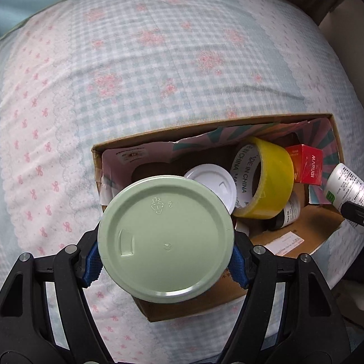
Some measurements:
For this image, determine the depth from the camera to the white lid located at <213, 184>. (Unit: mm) 180 mm
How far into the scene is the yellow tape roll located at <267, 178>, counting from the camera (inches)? 6.0 in
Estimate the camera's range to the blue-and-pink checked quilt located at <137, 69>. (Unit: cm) 21.2 cm
